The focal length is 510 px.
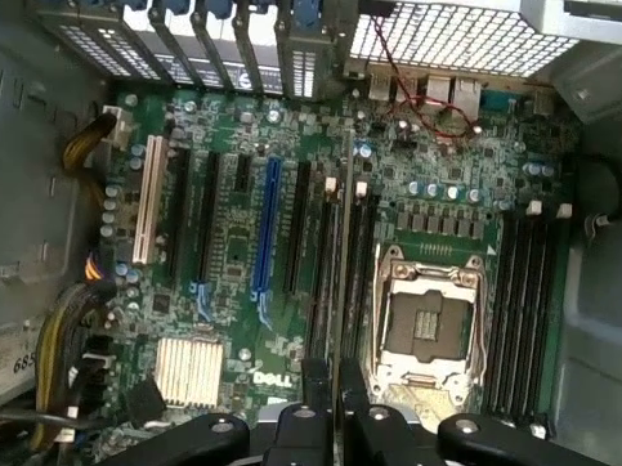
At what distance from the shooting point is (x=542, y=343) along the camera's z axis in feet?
1.138

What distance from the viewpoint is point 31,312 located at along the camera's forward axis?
0.923 feet

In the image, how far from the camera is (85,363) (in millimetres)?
330

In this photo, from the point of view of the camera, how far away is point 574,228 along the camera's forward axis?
350 millimetres

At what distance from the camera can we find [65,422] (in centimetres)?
26.3

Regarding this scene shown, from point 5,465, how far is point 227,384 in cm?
13.8

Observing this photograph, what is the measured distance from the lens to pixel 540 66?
292 mm

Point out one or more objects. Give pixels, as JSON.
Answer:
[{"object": "ram", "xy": [339, 287]}]

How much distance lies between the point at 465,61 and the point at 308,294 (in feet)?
0.578

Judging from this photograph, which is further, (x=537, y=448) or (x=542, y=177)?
(x=542, y=177)

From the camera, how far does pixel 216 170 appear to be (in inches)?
13.24

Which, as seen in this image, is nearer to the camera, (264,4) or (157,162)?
(264,4)

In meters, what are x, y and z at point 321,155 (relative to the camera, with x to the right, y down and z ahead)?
(0.007, -0.054, 0.349)

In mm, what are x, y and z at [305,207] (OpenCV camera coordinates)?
(-4, -17, 342)

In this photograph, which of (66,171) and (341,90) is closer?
(66,171)

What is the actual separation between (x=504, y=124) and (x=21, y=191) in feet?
0.995

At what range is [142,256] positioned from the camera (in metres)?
0.333

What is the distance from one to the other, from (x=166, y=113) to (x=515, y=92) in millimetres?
232
